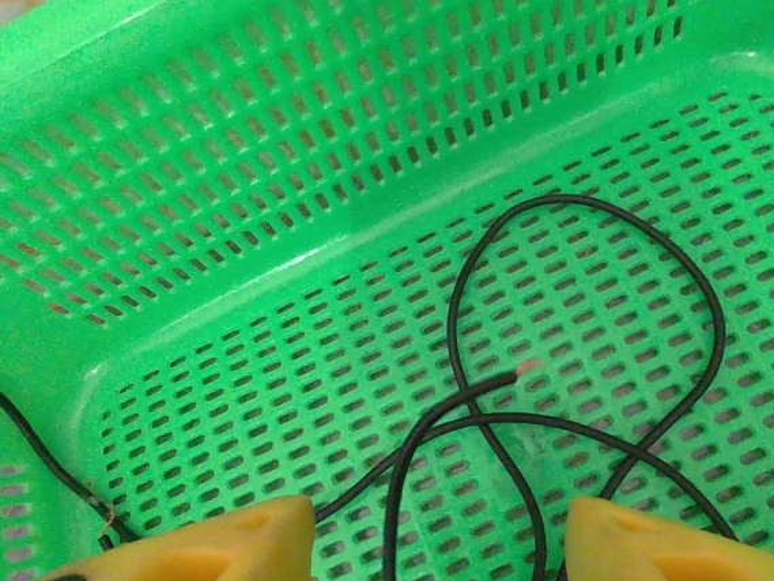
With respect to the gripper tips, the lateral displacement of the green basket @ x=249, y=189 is 6.2 cm left.
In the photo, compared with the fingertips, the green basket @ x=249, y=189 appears higher.
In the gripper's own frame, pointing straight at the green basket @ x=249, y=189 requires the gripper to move up.
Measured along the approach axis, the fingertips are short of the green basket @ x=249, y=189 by 10.3 cm.
